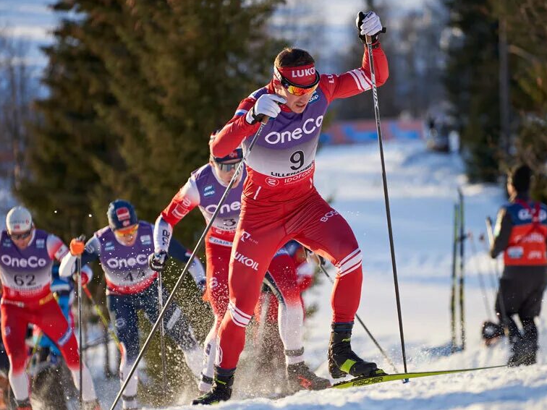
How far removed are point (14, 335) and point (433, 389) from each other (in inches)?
313

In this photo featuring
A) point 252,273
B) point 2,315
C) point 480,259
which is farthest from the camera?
point 480,259

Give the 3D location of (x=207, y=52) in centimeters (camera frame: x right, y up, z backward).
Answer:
(-122, 281, -2969)

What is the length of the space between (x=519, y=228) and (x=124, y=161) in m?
21.2

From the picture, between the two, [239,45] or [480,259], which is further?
[480,259]

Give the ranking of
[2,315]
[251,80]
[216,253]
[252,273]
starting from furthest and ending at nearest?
[251,80], [2,315], [216,253], [252,273]

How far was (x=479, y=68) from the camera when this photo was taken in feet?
220

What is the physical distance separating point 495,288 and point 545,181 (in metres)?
9.85

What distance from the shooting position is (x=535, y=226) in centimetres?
1719

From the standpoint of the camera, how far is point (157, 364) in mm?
21993

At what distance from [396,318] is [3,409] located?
53.0 ft

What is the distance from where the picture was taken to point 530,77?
28983 millimetres

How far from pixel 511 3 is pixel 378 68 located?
19274 millimetres

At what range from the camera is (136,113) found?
3094 centimetres

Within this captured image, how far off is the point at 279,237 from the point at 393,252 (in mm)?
1151

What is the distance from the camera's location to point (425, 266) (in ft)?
155

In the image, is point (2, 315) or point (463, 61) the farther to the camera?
point (463, 61)

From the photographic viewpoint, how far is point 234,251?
11226 millimetres

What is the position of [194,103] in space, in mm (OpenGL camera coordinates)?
(-1449, 1883, -29752)

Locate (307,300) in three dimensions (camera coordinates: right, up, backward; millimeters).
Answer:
(684, -1940, -32705)

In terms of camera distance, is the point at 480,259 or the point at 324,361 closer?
the point at 324,361

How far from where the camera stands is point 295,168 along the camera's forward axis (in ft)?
37.0

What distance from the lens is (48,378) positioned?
2189cm
